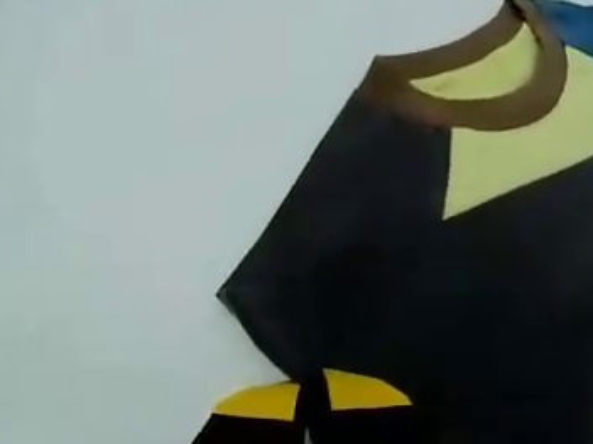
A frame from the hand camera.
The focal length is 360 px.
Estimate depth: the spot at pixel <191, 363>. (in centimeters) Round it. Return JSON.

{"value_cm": 13}

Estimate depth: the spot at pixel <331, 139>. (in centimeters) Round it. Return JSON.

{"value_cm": 16}

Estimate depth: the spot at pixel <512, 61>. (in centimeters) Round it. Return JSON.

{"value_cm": 16}

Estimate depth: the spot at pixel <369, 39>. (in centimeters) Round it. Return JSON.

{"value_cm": 18}

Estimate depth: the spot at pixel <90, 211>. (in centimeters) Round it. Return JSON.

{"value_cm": 17}

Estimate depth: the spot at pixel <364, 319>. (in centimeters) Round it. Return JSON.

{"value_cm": 12}

